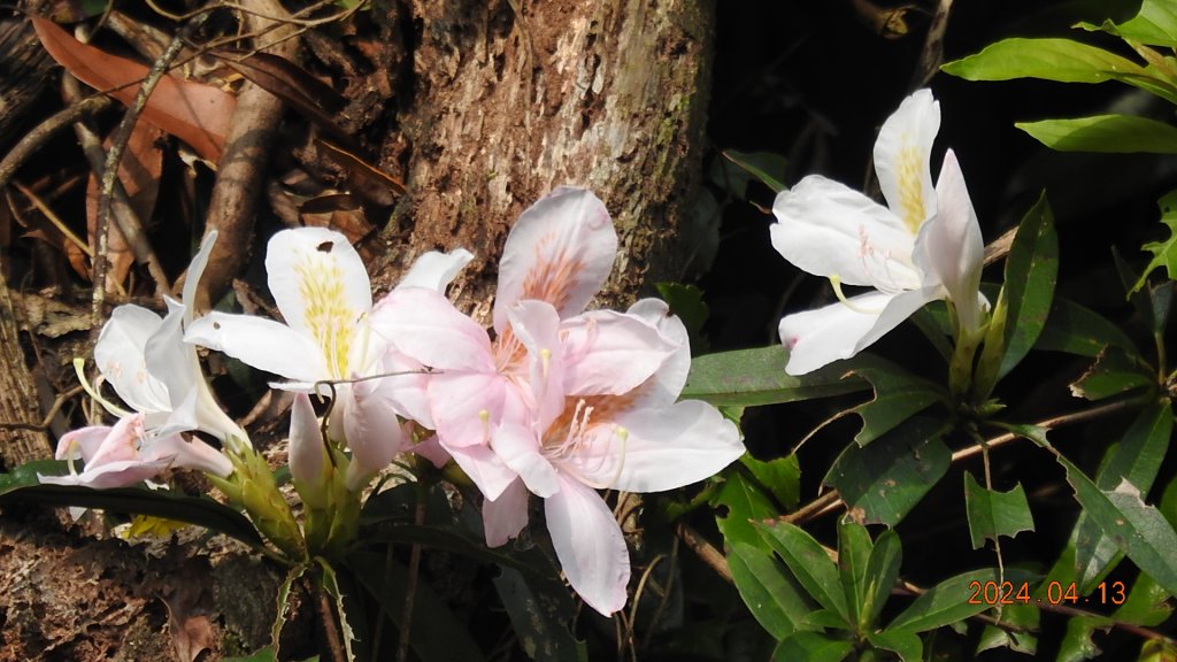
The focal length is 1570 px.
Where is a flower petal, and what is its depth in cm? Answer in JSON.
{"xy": [953, 244], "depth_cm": 45.5}
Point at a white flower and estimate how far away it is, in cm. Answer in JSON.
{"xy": [882, 243], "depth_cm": 48.9}
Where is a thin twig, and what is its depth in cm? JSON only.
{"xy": [968, 453], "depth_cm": 50.5}
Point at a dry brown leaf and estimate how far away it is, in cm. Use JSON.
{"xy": [164, 101], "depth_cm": 59.2}
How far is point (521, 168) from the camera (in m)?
0.523
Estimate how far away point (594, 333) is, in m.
0.437
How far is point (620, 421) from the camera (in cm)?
44.4
